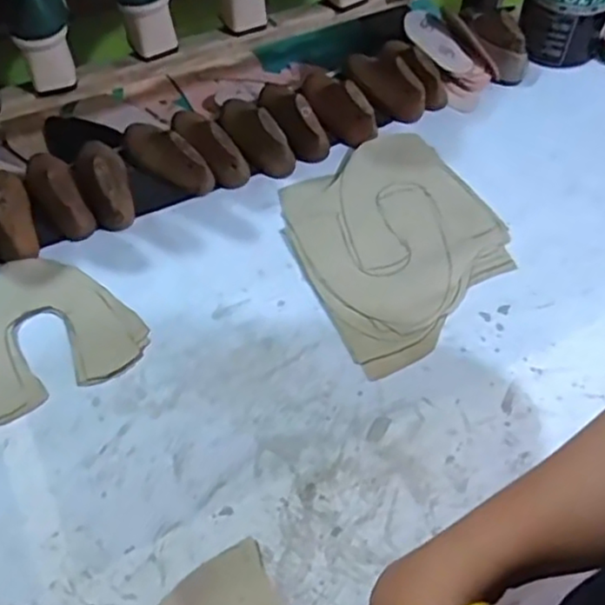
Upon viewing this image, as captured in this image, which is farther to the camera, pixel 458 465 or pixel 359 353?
pixel 359 353

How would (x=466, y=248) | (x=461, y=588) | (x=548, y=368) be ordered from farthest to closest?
(x=466, y=248), (x=548, y=368), (x=461, y=588)

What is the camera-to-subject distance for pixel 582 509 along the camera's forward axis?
1.353ft

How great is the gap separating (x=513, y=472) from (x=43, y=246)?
53.6 cm

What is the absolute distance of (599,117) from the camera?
2.806ft

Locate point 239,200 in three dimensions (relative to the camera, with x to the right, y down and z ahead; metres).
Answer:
(-0.073, -0.117, 0.788)

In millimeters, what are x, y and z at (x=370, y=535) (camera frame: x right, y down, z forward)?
(57, 196, 569)

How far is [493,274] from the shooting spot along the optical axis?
0.716 meters

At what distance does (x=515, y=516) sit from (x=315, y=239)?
390mm

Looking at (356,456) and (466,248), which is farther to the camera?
(466,248)

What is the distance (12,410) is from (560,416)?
512 millimetres

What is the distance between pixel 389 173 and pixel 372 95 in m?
0.128

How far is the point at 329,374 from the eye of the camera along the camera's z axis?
65.9cm

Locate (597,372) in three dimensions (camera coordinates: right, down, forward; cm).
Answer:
(28.2, 6.7, 65.5)

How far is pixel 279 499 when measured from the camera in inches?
23.05

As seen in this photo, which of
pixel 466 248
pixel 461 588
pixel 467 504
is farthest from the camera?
pixel 466 248

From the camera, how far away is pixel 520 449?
613 mm

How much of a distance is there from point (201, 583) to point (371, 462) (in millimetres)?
178

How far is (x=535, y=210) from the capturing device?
75.7cm

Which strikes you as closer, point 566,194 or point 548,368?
point 548,368

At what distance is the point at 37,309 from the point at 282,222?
27.5cm

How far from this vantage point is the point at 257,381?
0.652m

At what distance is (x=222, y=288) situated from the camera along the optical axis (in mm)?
715
